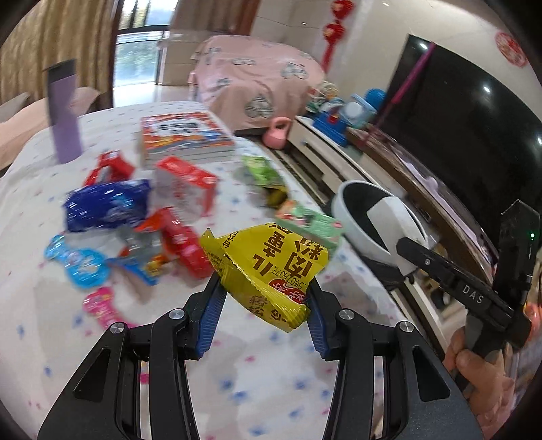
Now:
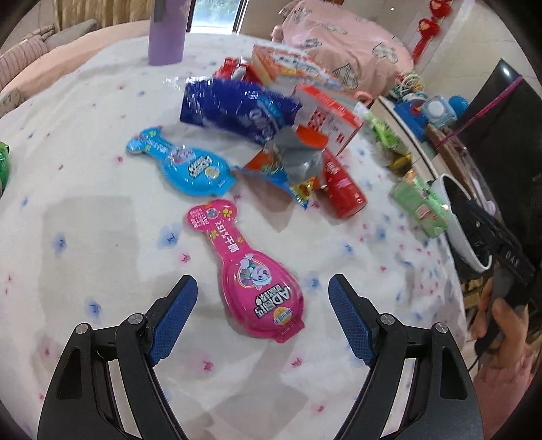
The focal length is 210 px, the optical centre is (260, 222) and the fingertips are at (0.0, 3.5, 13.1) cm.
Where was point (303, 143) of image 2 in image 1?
[139, 232]
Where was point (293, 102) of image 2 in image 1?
[142, 189]
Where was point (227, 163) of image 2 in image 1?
[104, 258]
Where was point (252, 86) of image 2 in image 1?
[112, 184]
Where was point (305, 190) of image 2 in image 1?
[151, 268]
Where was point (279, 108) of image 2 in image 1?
[132, 198]
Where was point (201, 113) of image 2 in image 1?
[77, 223]
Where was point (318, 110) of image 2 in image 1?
[174, 181]
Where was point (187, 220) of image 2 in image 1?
[84, 306]
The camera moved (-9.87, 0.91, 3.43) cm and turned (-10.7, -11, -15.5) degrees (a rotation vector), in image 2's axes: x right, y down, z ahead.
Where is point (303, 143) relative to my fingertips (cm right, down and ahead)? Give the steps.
In image 1: (139, 232)
Lens distortion: too large to triangulate
Depth by eye ≈ 14.1 cm
Right of the camera ≈ 3.1 cm
Down from the camera ≈ -5.7 cm
From the fingertips = (right, down, depth) - fingertips = (3.1, -5.7, 14.1) - (0.0, 3.5, 13.1) = (3.1, -9.2, 1.0) cm
Between the fingers? no
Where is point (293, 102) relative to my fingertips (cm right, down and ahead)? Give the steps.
In image 1: (142, 189)
Lens distortion: too large to triangulate
Depth by eye ≈ 16.8 cm
Right of the camera ≈ 3.1 cm
Down from the camera ≈ -11.0 cm
From the fingertips = (right, down, depth) - fingertips = (3.1, -11.0, 16.8) - (0.0, 3.5, 13.1) = (3.1, -14.5, 3.7) cm
Between the fingers? no
